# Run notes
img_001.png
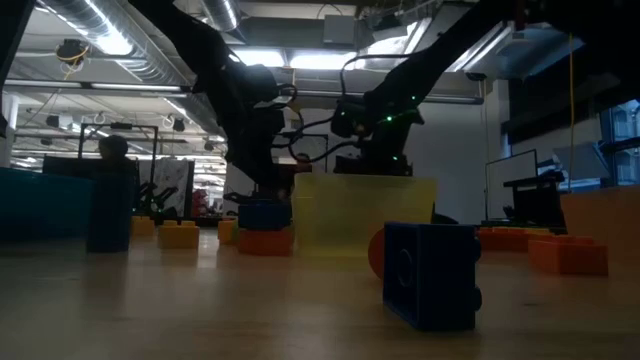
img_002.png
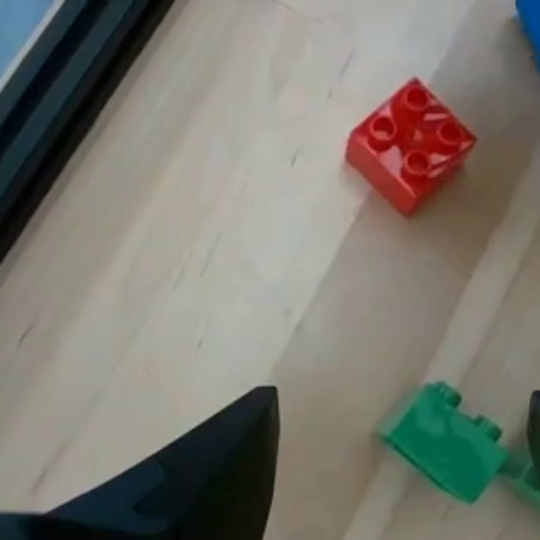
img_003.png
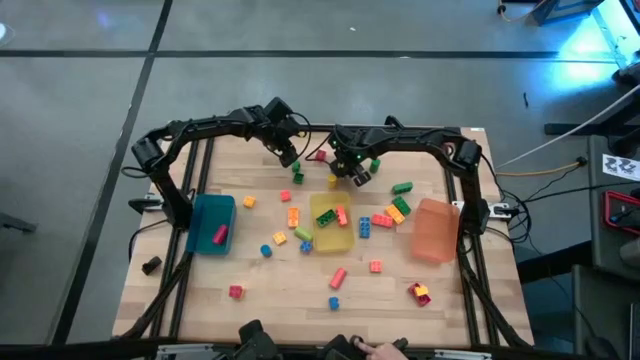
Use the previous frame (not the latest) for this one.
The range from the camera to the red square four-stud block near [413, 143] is 0.192m.
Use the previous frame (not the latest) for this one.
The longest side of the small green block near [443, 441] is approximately 0.032m.
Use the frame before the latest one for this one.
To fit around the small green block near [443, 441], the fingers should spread 0.022m.
